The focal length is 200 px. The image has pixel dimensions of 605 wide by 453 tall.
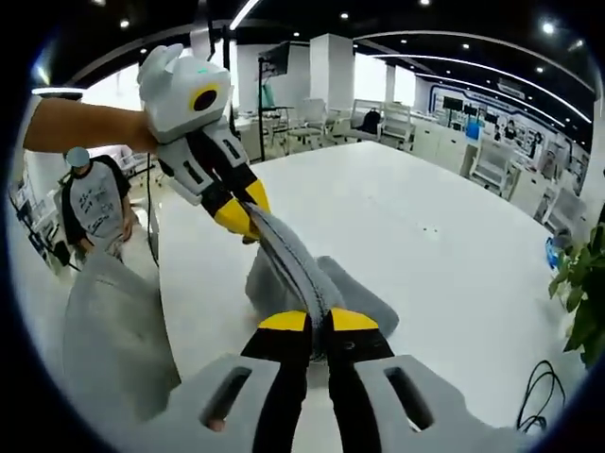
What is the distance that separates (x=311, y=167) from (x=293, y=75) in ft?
15.74

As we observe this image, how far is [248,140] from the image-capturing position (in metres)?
2.19

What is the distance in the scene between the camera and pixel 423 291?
313 mm

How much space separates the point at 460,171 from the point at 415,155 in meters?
0.79

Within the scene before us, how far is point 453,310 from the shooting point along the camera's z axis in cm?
26.9

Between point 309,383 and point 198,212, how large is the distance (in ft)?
1.77

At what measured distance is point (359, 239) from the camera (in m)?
0.44

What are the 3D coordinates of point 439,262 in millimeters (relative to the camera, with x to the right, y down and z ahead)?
(275, 93, 365)

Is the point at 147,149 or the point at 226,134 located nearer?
the point at 147,149

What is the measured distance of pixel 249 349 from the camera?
0.219ft

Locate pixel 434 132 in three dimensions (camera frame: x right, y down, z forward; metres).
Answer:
(1.754, -1.268, 2.289)

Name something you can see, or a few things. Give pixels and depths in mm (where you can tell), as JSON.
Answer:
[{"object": "grey mesh chair", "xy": [110, 330]}, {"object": "towel", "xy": [294, 264], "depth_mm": 133}]

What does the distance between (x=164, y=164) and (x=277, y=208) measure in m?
0.40

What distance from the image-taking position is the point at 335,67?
3.83m

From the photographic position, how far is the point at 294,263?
0.437ft

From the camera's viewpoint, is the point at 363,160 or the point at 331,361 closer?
the point at 331,361

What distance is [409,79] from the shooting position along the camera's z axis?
17.441ft

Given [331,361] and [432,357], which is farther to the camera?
[432,357]
